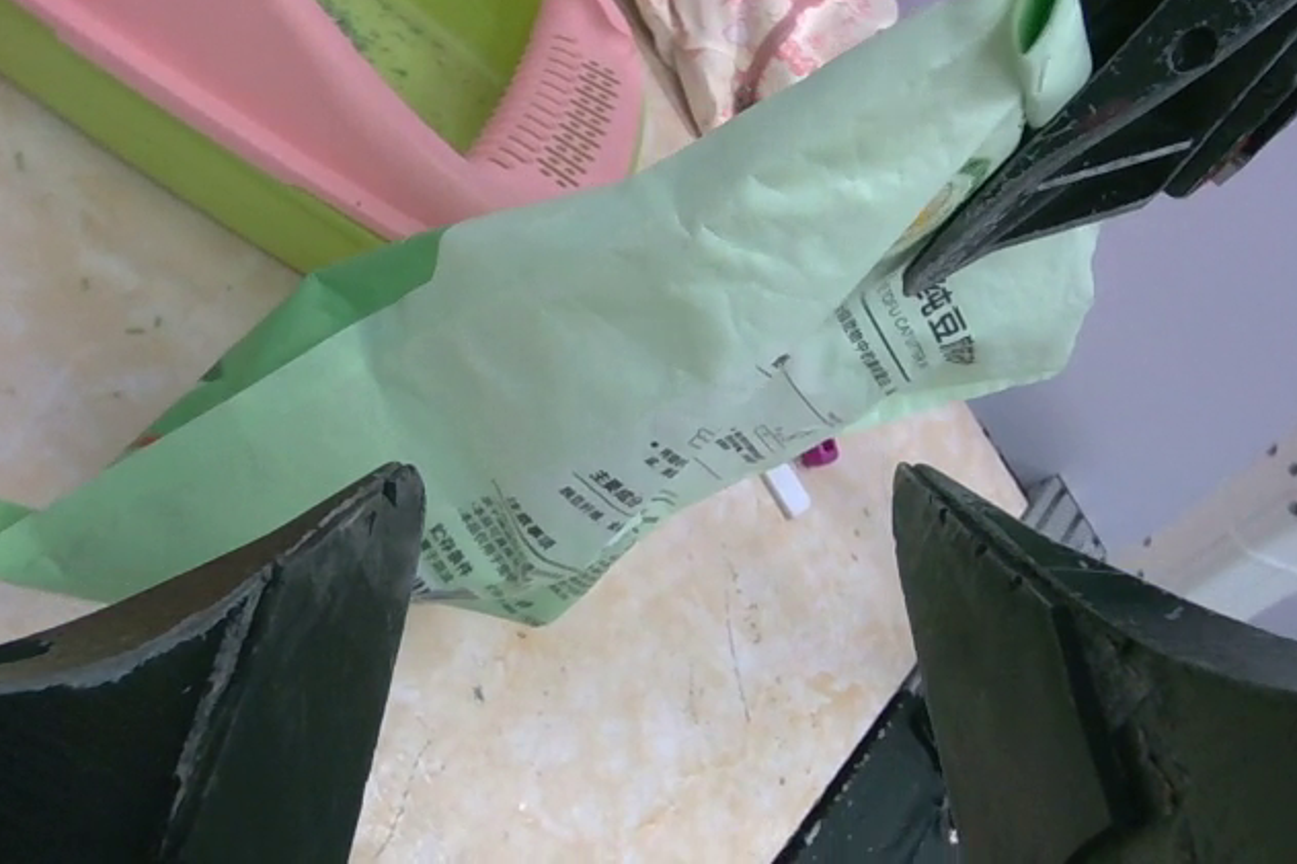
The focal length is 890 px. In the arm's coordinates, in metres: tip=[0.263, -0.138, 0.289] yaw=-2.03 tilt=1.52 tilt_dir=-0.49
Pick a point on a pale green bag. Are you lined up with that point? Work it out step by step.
Pale green bag: pixel (600, 349)
Where the gripper would land if lowered vertically: (236, 781)
Gap right in the image ≈ 0.002 m
Gap up in the image ≈ 0.046 m
Image right, in the arm's axes = (cos(yaw), sin(yaw)) = (cos(-2.03), sin(-2.03)) = (-0.443, -0.896)
Image up, in the arm's axes = (-sin(yaw), cos(yaw)) = (0.896, -0.443)
Move = gap right × image right + gap up × image up = 0.002 × (-0.443, -0.896) + 0.046 × (0.896, -0.443) = (0.040, -0.022) m
New position = tip + move = (0.263, -0.138) + (0.040, -0.022) = (0.303, -0.160) m
Distance to move = √(0.040² + (-0.022)²) = 0.046 m
Lined up (within 0.02 m)? 0.046 ≥ 0.02, so no
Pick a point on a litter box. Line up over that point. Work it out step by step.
Litter box: pixel (335, 44)
Where the gripper would land if lowered vertically: (236, 781)
Gap right in the image ≈ -0.064 m (as if seen from straight overhead; perspective puts the point's pixel right of the landing spot)
Gap up in the image ≈ 0.240 m
Image right, in the arm's axes = (cos(yaw), sin(yaw)) = (cos(-2.03), sin(-2.03)) = (-0.443, -0.896)
Image up, in the arm's axes = (-sin(yaw), cos(yaw)) = (0.896, -0.443)
Move = gap right × image right + gap up × image up = -0.064 × (-0.443, -0.896) + 0.240 × (0.896, -0.443) = (0.243, -0.049) m
New position = tip + move = (0.263, -0.138) + (0.243, -0.049) = (0.506, -0.187) m
Distance to move = √(0.243² + (-0.049)²) = 0.248 m
Lined up to begin with (within 0.02 m)? 0.248 ≥ 0.02, so no
